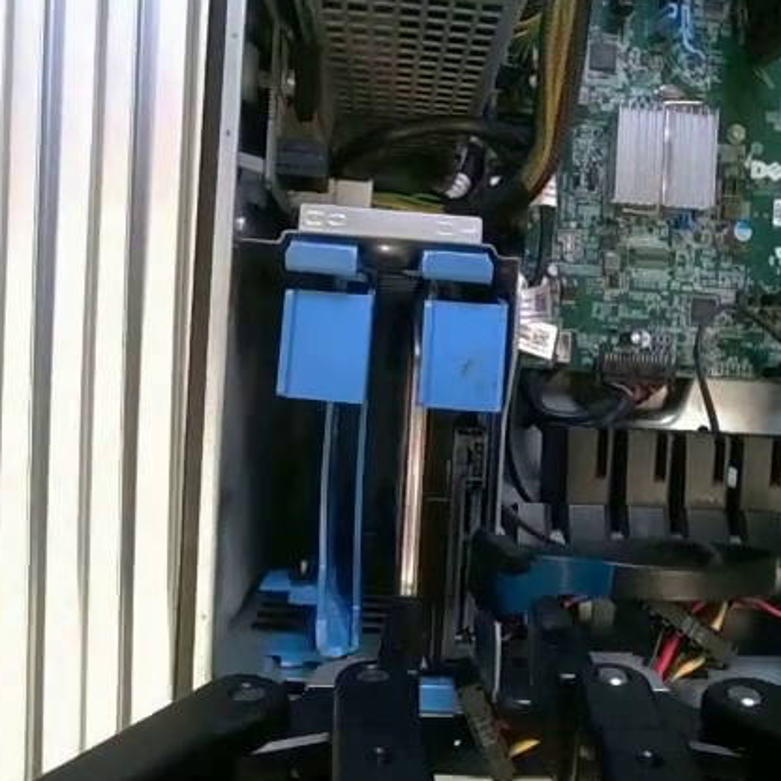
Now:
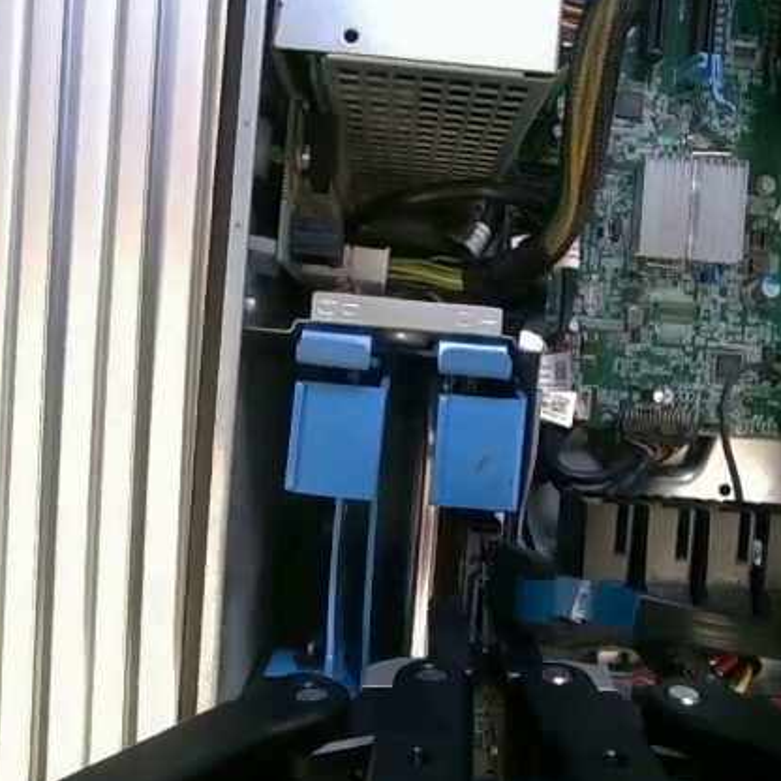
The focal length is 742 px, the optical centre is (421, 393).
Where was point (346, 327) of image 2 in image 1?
[333, 237]
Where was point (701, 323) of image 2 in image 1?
[676, 268]
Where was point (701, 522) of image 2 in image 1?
[678, 446]
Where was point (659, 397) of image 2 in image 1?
[637, 339]
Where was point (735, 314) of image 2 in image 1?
[708, 259]
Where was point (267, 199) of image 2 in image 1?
[255, 123]
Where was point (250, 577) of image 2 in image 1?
[244, 494]
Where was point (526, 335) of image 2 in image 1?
hidden
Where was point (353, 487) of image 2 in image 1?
[343, 390]
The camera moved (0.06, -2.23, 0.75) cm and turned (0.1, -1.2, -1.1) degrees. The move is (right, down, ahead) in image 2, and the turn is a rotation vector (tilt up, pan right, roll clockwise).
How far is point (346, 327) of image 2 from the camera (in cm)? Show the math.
Match in image 1: (333, 237)
Lens distortion: small
Without the rotation = (333, 237) rotated by (-0.1, 1.2, 1.1) degrees = (352, 237)
Shift in y = 237 - 327 = -90 px
Pixels from centre = 237 - 393 = -156 px
Depth = (focal length · move down - pixels from centre · move ahead) / shift = (742 · (-2.23) - (-156) · 0.75) / (-90) = (-1654.66 - (-117)) / (-90) = -1537.66 / (-90) = 17.1 cm
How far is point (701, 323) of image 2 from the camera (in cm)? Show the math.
Match in image 1: (676, 268)
Lens distortion: small
Without the rotation = (676, 268) rotated by (-0.1, 1.2, 1.1) degrees = (696, 274)
Shift in y = 274 - 323 = -49 px
Pixels from centre = 274 - 393 = -119 px
Depth = (focal length · move down - pixels from centre · move ahead) / shift = (742 · (-2.23) - (-119) · 0.75) / (-49) = (-1654.66 - (-89.25)) / (-49) = -1565.41 / (-49) = 31.9 cm
